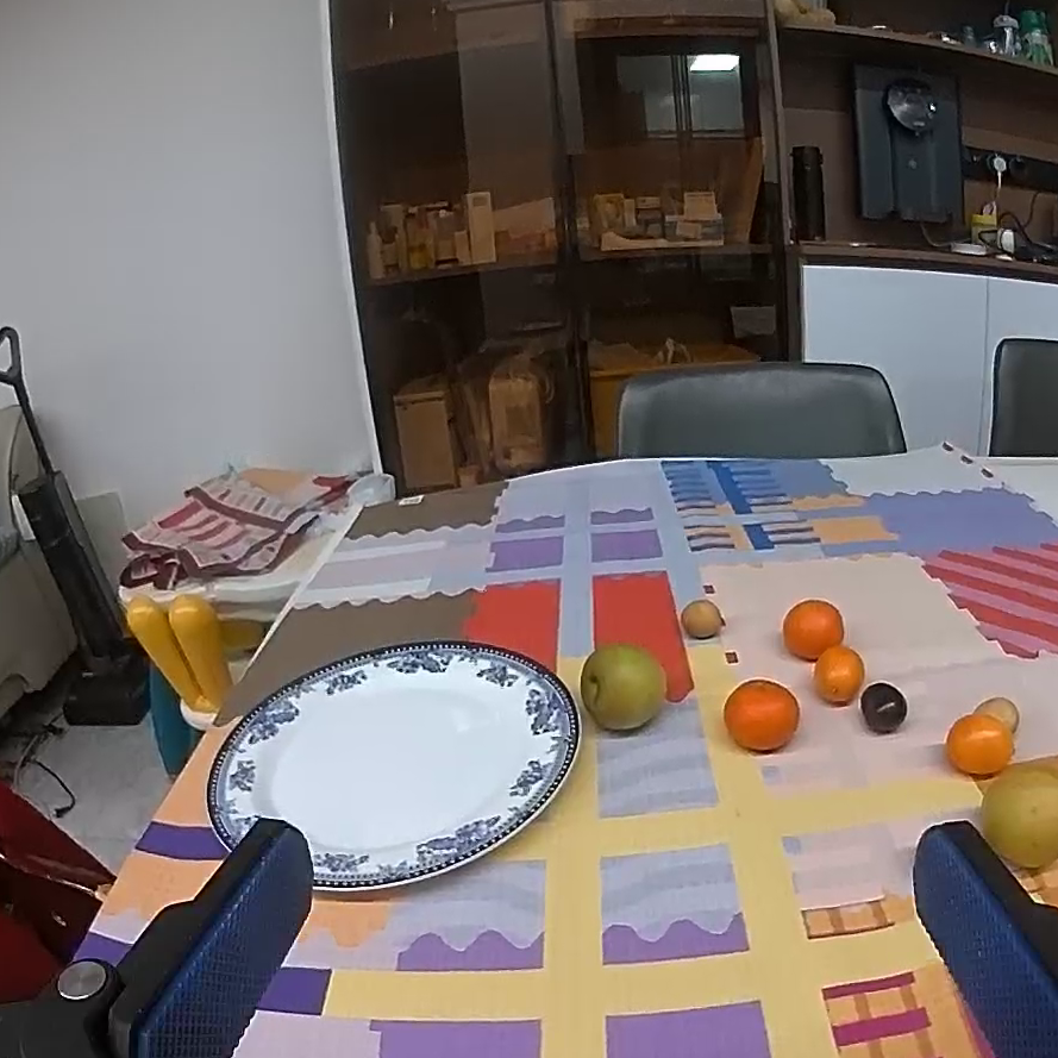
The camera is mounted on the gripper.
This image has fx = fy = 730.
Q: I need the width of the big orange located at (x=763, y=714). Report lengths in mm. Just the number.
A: 40
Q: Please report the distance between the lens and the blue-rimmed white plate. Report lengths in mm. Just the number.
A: 395
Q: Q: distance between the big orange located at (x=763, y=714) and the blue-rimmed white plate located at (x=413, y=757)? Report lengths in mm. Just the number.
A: 193
